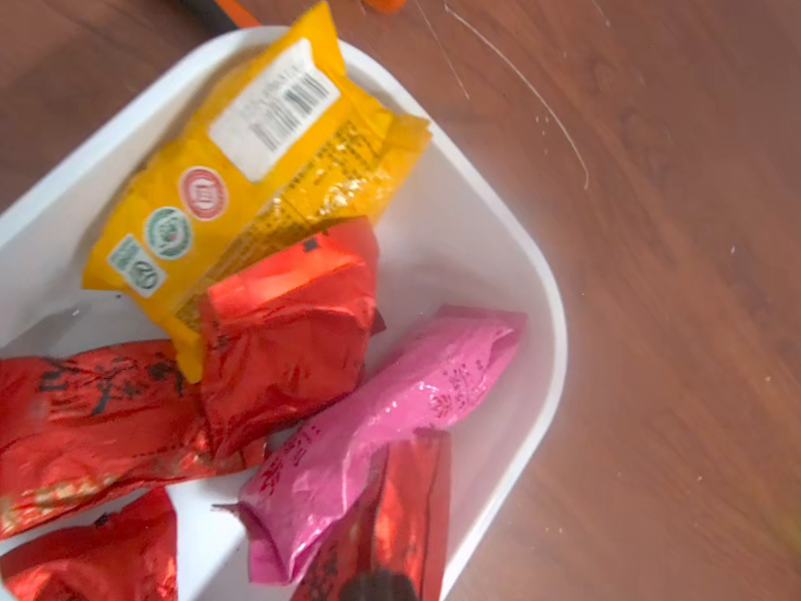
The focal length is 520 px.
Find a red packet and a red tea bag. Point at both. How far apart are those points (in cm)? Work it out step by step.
Red packet: pixel (289, 316), depth ~ 15.6 cm
Red tea bag: pixel (81, 430), depth ~ 17.3 cm
Offset in the image plane ~ 8.0 cm
Depth offset = 17.3 - 15.6 = 1.7 cm
Distance = sqrt(offset in the image plane**2 + depth offset**2) = sqrt(8.0**2 + 1.7**2) = 8.2 cm
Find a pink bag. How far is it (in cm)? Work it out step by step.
Position in the image: (445, 365)
Edges: (250, 551), (496, 311)
Size in the image = sqrt((496 - 250)**2 + (551 - 311)**2) = 344 px
Actual size ~ 11.6 cm
Depth = focal length * actual size / size in the image = 520 * 11.6 / 344 = 17.5 cm
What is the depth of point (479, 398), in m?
0.188
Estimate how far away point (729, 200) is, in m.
0.319
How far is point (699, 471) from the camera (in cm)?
29.3
